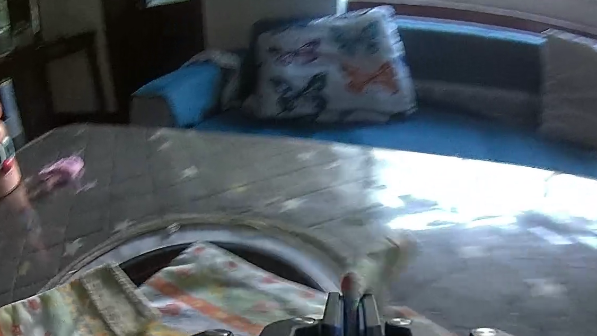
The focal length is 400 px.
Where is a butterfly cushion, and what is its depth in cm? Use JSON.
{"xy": [332, 69], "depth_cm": 154.0}
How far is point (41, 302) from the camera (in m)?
0.255
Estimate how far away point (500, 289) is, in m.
0.308
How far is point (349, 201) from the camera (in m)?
0.423
